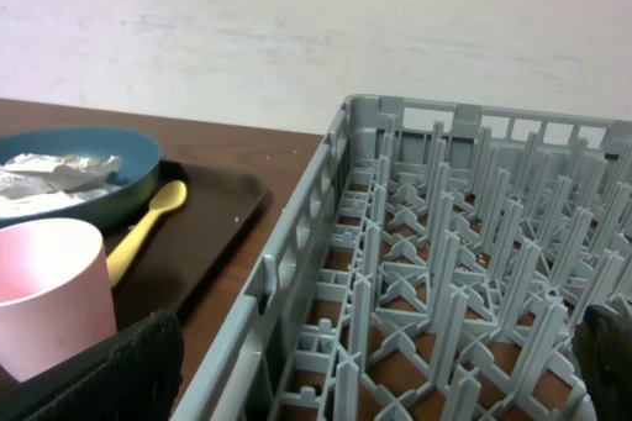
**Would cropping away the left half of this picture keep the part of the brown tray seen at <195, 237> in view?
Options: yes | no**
no

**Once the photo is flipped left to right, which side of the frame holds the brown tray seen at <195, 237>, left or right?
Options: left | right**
right

